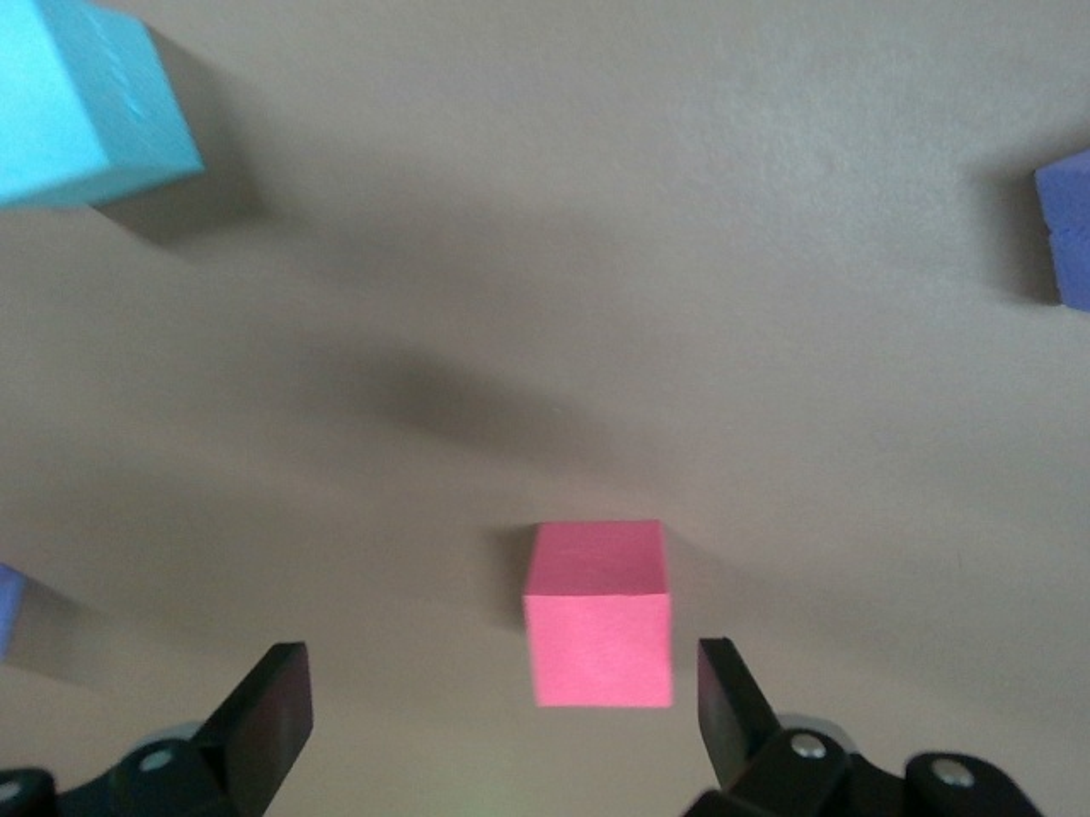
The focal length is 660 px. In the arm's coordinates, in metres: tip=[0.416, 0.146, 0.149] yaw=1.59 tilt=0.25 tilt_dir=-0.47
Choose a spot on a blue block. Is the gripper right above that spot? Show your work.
Blue block: at (92, 123)
Going straight down, the gripper lands at: (561, 431)
Error right in the image ≈ -0.155 m
Error up in the image ≈ 0.131 m
Image right, in the arm's axes = (cos(yaw), sin(yaw)) = (cos(1.59), sin(1.59)) = (-0.019, 1.000)
Image up, in the arm's axes = (-sin(yaw), cos(yaw)) = (-1.000, -0.019)
Move = error right × image right + error up × image up = -0.155 × (-0.019, 1.000) + 0.131 × (-1.000, -0.019) = (-0.128, -0.157) m
Target = tip + move = (0.416, 0.146) + (-0.128, -0.157) = (0.288, -0.011) m
Distance to move = √((-0.128)² + (-0.157)²) = 0.203 m
Lined up (within 0.02 m)? 0.203 ≥ 0.02, so no
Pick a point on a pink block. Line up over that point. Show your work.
Pink block: at (596, 599)
Going straight down, the gripper lands at: (561, 431)
Error right in the image ≈ 0.020 m
Error up in the image ≈ -0.050 m
Image right, in the arm's axes = (cos(yaw), sin(yaw)) = (cos(1.59), sin(1.59)) = (-0.019, 1.000)
Image up, in the arm's axes = (-sin(yaw), cos(yaw)) = (-1.000, -0.019)
Move = error right × image right + error up × image up = 0.020 × (-0.019, 1.000) + (-0.050) × (-1.000, -0.019) = (0.050, 0.021) m
Target = tip + move = (0.416, 0.146) + (0.050, 0.021) = (0.466, 0.167) m
Distance to move = √(0.050² + 0.021²) = 0.054 m
Lined up before the move (within 0.02 m)? 0.054 ≥ 0.02, so no
